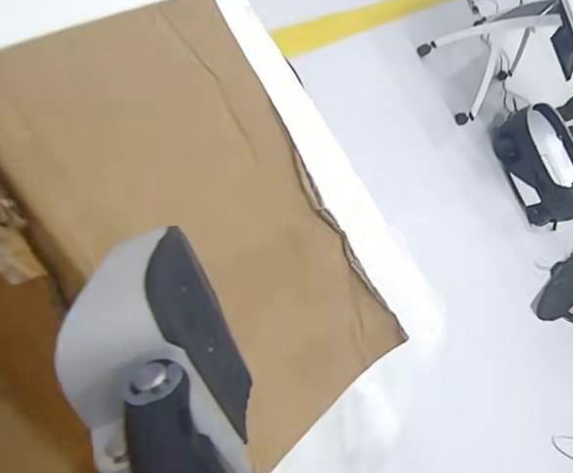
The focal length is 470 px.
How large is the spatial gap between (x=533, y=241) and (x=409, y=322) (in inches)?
89.98

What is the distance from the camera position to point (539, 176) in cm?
234.2

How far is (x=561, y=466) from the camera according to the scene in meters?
1.956

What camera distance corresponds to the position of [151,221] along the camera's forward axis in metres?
0.228

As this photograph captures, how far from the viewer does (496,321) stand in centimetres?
199.7

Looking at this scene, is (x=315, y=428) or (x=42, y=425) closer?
(x=42, y=425)

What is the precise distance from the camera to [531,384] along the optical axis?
2.015 metres

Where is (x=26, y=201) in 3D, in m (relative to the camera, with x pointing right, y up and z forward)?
(-0.099, 0.013, 0.209)

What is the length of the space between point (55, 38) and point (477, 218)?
2.161 meters

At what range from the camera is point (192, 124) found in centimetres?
24.4

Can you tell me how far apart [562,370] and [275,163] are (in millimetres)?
2596

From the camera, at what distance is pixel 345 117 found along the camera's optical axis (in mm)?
1717

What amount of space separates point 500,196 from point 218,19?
8.029 ft

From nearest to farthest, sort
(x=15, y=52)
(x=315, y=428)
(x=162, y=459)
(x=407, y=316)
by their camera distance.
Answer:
1. (x=162, y=459)
2. (x=15, y=52)
3. (x=315, y=428)
4. (x=407, y=316)

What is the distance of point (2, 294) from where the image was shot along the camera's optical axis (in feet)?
0.838

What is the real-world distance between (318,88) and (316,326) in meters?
1.516

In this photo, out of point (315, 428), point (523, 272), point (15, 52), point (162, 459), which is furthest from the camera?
point (523, 272)

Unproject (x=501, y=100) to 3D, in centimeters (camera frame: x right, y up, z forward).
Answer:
(133.7, 87.6, 276.3)

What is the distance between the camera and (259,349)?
242 mm

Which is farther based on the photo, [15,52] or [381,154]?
[381,154]

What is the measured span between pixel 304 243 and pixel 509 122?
259.0cm

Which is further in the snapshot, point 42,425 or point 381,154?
point 381,154

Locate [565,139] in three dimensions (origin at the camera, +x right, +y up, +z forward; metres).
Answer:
(1.508, 0.544, 2.309)
